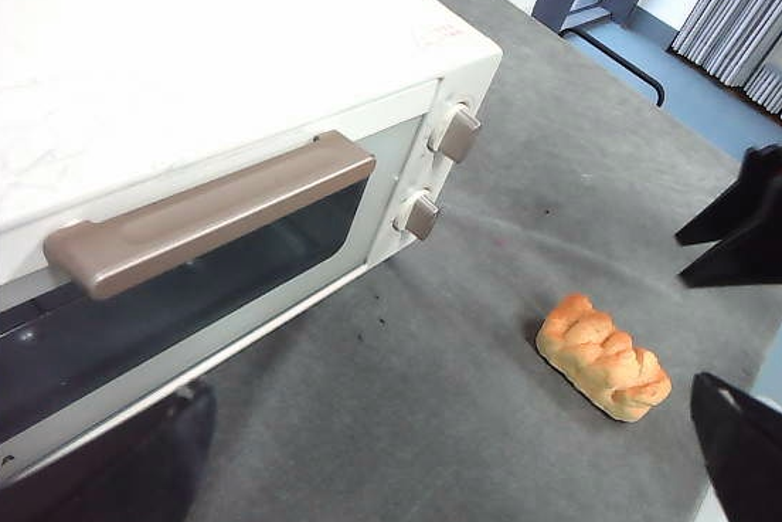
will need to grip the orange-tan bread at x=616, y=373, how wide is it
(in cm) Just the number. 5.8
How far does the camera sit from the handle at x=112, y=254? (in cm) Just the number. 21.3
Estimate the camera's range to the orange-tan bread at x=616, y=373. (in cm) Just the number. 48.1
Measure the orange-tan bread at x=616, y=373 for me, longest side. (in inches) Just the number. 4.1
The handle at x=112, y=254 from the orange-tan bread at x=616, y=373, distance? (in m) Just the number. 0.368
